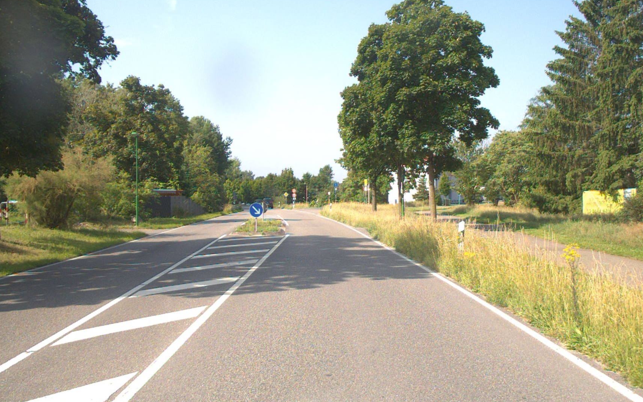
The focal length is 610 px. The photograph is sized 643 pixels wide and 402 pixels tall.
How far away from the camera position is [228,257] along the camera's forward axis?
54.4ft

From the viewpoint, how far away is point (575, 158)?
126 feet

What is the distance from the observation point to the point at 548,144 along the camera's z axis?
4012cm

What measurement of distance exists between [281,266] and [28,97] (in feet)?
28.1

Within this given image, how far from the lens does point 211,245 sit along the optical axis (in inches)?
828

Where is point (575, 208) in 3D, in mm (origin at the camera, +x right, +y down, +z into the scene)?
(16033, 452, 37963)

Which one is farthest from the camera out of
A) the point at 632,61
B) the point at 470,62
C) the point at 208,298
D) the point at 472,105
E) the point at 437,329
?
the point at 632,61

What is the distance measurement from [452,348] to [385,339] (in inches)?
31.4

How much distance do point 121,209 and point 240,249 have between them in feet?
58.3

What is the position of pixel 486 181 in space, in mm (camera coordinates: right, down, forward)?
(14466, -1590, 52759)

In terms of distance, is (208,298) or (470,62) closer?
(208,298)

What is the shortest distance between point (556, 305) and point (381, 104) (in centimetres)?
1910

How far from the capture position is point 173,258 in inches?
662

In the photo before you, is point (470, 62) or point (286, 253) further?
point (470, 62)

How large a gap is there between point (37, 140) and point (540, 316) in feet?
47.9

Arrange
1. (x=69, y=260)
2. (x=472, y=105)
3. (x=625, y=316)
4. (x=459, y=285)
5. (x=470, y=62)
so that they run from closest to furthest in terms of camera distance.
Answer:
(x=625, y=316) < (x=459, y=285) < (x=69, y=260) < (x=470, y=62) < (x=472, y=105)

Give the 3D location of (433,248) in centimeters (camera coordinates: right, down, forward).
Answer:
(277, 112, 1499)

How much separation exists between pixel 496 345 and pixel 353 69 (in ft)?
71.6

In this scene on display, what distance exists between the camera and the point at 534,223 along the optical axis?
92.7ft

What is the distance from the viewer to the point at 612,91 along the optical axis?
118 ft

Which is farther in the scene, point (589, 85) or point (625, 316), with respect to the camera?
point (589, 85)

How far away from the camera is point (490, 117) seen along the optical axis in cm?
2638

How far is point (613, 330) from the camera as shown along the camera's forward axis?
6211 mm
